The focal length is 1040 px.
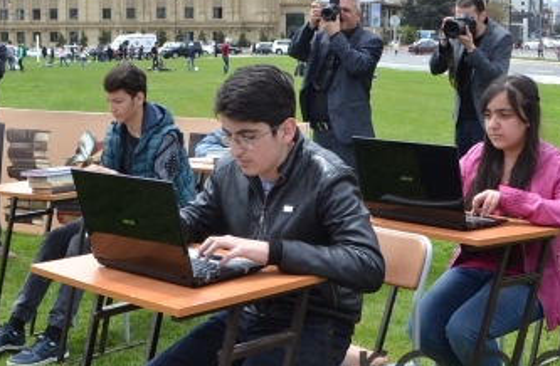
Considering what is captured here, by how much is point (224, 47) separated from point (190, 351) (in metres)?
50.4

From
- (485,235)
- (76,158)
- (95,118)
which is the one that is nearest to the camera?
(485,235)

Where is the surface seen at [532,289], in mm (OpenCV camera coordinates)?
(1064, 453, 4483)

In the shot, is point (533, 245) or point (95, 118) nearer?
point (533, 245)

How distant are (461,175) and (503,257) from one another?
41cm

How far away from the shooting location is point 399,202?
4.52 metres

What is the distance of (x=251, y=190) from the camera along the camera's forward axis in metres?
3.84

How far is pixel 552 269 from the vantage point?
15.5 feet

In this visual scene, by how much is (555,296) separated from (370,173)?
99 centimetres

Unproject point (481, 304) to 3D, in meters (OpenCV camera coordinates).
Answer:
(0.87, 0.53, 4.59)

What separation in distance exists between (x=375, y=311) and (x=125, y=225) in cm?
398

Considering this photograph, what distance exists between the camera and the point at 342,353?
384 cm

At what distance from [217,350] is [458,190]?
1.20 meters

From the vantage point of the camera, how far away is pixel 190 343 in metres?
3.86

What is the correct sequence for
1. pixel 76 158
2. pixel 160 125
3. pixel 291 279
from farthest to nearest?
1. pixel 76 158
2. pixel 160 125
3. pixel 291 279

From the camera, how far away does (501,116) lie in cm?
474

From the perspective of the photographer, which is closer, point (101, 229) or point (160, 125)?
point (101, 229)

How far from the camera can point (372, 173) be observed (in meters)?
4.59

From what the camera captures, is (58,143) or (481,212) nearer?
(481,212)

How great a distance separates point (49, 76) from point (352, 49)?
3866cm

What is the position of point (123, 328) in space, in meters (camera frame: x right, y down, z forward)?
(-1.01, 0.94, 6.68)

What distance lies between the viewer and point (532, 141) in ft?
15.6

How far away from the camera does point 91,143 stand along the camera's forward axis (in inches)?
291
